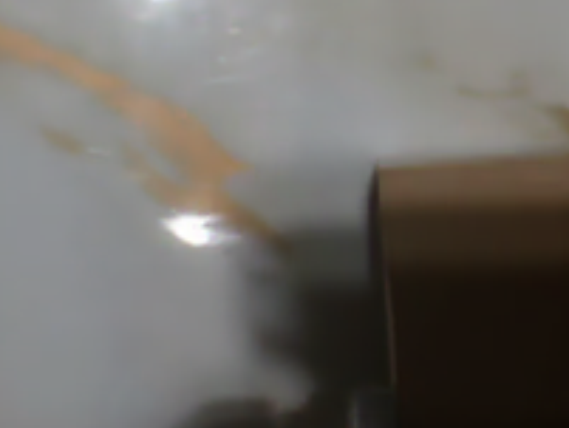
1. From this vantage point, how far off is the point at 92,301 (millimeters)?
258mm
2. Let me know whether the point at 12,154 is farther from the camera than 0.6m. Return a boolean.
false
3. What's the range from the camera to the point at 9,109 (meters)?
0.253m
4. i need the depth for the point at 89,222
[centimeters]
25.6cm
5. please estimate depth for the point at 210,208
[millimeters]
257mm
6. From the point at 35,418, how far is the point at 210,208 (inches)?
2.1in
